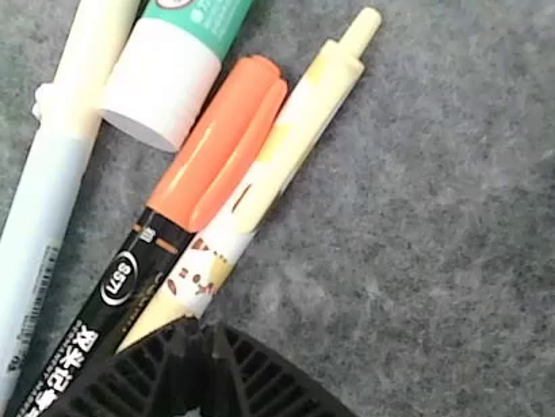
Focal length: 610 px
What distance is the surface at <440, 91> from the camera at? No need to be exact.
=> ~14 centimeters.
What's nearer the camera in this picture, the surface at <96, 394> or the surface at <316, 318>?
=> The surface at <96, 394>.
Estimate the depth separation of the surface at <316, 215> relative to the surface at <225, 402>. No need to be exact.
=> ~3 centimeters.
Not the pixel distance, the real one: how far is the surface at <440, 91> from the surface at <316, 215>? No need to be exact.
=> ~4 centimeters.
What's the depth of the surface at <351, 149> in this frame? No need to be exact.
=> ~14 centimeters.
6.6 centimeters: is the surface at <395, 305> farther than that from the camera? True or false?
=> True.
